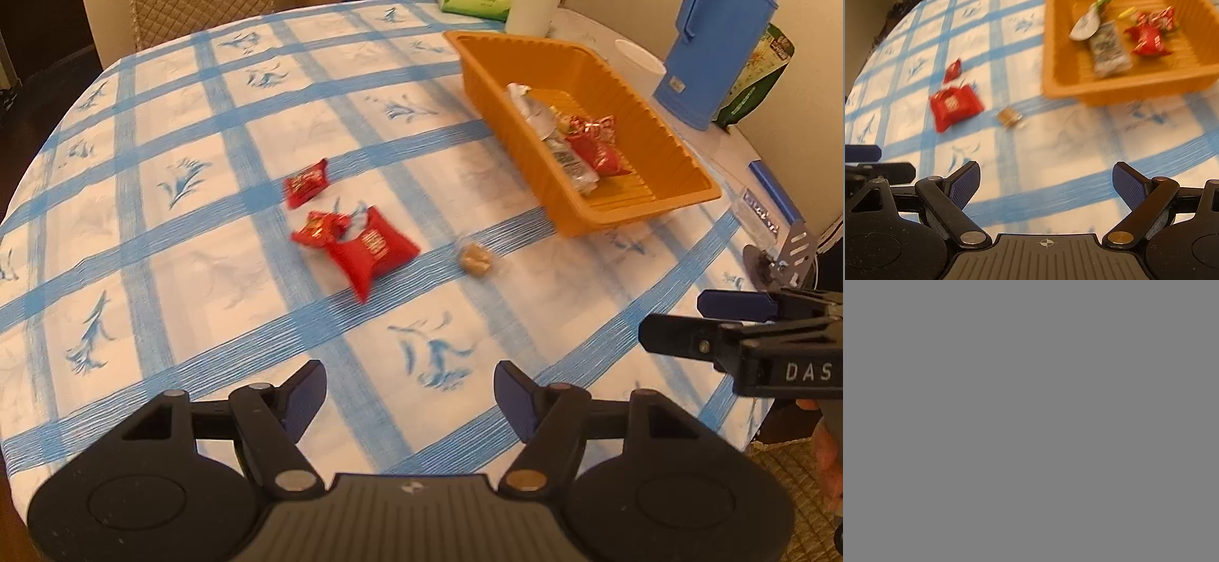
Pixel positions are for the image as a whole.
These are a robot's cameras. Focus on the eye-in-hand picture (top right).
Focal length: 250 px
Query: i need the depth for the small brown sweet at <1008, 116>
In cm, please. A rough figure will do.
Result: Around 29 centimeters
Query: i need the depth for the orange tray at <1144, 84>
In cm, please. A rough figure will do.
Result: Around 21 centimeters
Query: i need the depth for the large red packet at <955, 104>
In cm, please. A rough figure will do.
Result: Around 30 centimeters
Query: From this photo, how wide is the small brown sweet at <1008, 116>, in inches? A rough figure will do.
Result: Around 1 inch
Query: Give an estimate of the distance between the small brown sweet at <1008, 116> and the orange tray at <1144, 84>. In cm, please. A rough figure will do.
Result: Around 16 centimeters
